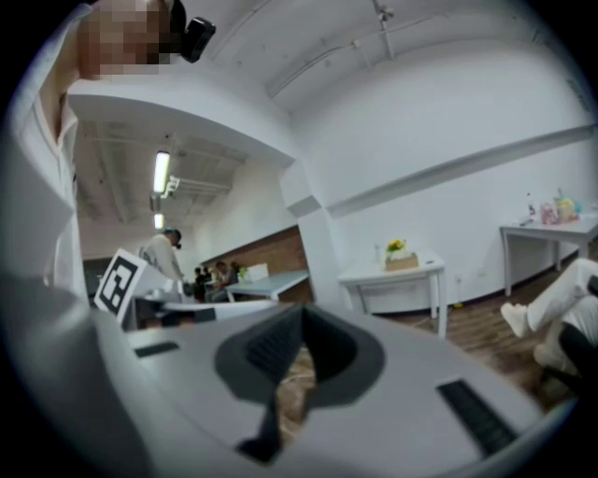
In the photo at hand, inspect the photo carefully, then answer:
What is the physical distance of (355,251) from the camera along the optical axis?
157.5 centimetres

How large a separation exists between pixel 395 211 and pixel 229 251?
11.071 ft

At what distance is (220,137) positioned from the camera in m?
1.036

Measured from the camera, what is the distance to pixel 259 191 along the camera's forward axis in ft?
7.694

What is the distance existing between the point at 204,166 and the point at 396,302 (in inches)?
158.77

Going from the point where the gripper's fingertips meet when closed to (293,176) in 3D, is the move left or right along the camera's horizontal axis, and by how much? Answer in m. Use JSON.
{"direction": "left", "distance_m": 0.092}

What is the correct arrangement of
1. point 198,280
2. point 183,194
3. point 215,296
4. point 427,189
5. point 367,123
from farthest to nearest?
1. point 198,280
2. point 183,194
3. point 215,296
4. point 367,123
5. point 427,189

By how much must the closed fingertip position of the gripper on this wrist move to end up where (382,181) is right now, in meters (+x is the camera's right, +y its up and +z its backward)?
(0.783, 0.583, -1.092)

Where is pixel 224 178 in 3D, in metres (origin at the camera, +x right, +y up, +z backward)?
(-1.886, 1.408, -3.037)

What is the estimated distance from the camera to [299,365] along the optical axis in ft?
3.337

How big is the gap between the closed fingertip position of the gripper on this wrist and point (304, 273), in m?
1.843

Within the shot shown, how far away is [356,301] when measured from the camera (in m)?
1.523

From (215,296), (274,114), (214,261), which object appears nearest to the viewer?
(274,114)

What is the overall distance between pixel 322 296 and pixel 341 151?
1725 mm

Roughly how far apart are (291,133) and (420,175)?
1695 mm

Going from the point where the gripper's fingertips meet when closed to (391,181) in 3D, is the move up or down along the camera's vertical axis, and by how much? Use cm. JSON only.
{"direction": "up", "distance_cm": 57.5}

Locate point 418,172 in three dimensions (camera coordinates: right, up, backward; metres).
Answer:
(1.064, 0.590, -1.008)

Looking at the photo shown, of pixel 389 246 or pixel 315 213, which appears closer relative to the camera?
pixel 389 246

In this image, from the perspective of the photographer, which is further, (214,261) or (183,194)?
(214,261)

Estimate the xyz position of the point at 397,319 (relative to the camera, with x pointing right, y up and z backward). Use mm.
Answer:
(1056, -925, -1247)

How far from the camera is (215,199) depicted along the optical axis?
3.518 m

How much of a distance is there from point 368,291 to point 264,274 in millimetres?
1513

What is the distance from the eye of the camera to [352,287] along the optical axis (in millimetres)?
1542

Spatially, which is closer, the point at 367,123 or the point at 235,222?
the point at 367,123

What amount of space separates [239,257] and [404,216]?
3163 millimetres

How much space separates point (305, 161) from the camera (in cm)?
158.4

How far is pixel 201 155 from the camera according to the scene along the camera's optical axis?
2.169 meters
